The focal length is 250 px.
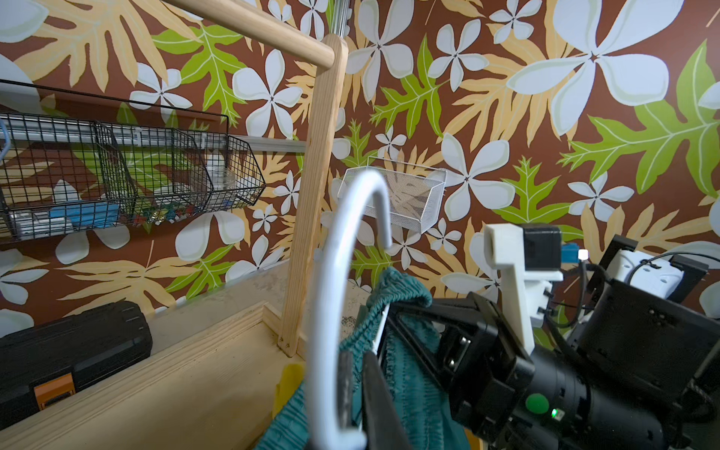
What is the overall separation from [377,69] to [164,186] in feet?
2.064

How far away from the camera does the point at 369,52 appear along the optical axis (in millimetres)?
759

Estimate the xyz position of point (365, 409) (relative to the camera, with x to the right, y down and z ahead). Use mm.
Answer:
(2, 48, 69)

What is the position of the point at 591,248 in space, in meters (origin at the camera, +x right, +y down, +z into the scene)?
(0.516, 0.053, 0.558)

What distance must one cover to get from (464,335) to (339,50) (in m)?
0.372

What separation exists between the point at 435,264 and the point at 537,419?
0.592 metres

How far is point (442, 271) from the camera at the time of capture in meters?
0.759

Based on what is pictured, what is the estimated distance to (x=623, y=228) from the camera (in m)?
0.523

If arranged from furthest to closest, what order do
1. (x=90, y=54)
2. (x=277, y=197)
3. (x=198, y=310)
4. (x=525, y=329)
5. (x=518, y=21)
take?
(x=277, y=197), (x=198, y=310), (x=518, y=21), (x=90, y=54), (x=525, y=329)

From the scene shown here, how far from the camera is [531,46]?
1.803ft

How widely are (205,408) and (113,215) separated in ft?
1.087

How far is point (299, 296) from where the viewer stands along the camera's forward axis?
50.3cm

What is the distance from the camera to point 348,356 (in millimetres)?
88

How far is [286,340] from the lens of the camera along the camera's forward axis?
1.807ft

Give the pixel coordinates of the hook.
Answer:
(342, 253)

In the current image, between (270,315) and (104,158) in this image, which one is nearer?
(104,158)

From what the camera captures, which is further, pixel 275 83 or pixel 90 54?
pixel 275 83

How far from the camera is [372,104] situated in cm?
78.4
